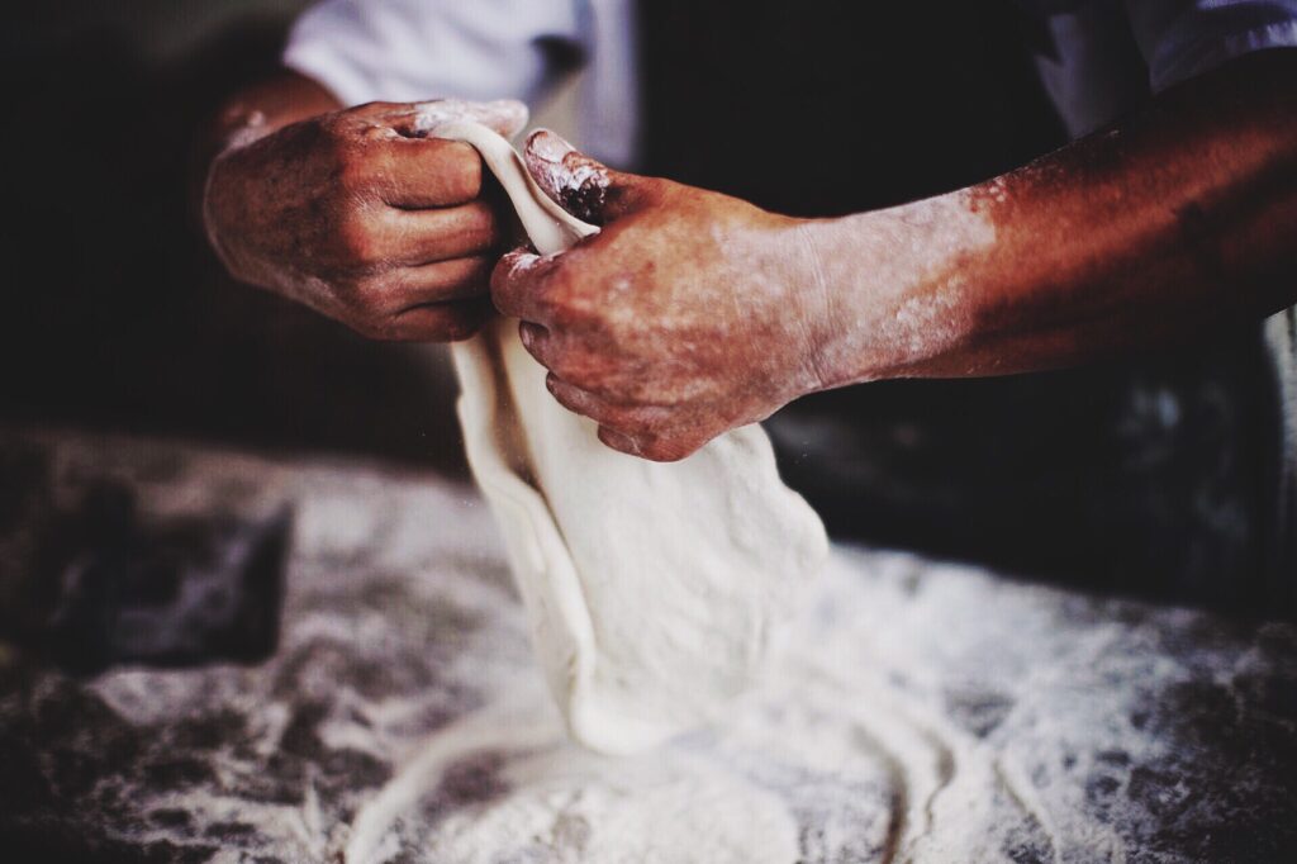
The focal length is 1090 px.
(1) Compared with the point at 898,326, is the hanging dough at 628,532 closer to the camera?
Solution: no
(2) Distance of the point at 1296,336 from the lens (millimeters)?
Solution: 448 millimeters
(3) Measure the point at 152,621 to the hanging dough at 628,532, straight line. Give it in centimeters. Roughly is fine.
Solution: 23 centimeters
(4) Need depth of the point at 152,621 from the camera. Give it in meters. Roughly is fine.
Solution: 0.47 meters
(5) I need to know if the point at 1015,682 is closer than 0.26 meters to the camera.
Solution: no
